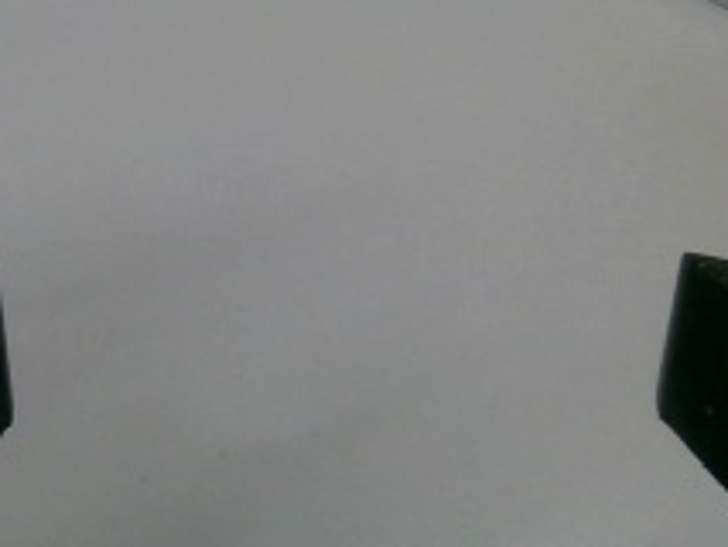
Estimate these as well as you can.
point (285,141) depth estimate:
228mm
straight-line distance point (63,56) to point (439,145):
127mm
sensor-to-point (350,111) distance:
245mm
